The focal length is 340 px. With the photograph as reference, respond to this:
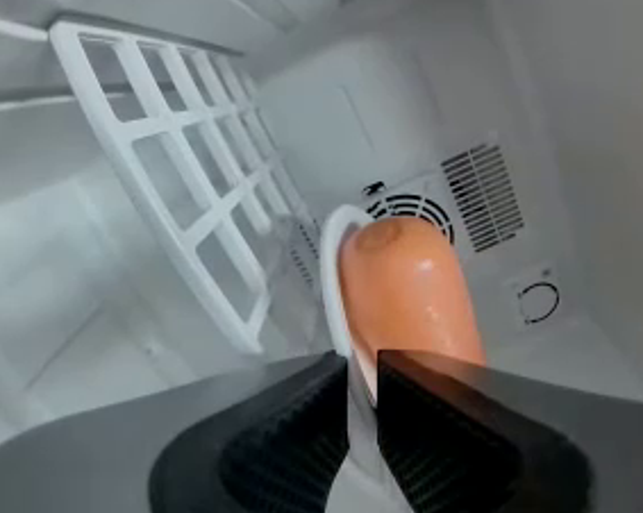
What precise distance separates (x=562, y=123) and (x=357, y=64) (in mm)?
148

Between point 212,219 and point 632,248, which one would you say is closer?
point 212,219

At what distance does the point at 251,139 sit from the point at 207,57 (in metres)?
0.048

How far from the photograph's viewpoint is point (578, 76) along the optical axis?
5.53 inches

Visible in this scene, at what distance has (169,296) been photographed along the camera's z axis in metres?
0.312

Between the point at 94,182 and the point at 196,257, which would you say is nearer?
the point at 196,257

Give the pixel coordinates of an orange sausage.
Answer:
(403, 300)

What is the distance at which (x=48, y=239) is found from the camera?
0.242m

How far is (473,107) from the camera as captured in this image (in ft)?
0.714

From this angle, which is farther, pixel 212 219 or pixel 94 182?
pixel 94 182

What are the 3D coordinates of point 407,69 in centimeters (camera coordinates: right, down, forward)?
(5.9, -13.0, 21.0)

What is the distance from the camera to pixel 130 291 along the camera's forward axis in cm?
30.4

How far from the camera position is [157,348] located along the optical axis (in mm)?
316

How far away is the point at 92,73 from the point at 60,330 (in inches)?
9.08

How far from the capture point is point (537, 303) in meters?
0.291

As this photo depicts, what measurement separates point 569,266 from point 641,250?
11.4 cm

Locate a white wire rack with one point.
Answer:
(191, 173)

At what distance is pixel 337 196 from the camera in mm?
259

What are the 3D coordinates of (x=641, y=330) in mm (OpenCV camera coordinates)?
(229, 66, 193)
